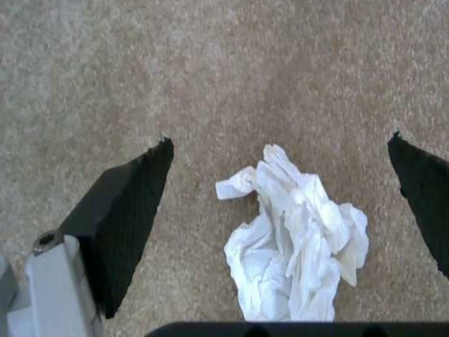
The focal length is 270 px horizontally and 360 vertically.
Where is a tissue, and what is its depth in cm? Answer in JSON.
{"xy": [288, 258], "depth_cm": 16.4}
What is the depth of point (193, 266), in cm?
17.5
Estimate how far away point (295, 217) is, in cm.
16.4
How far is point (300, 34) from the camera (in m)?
0.215
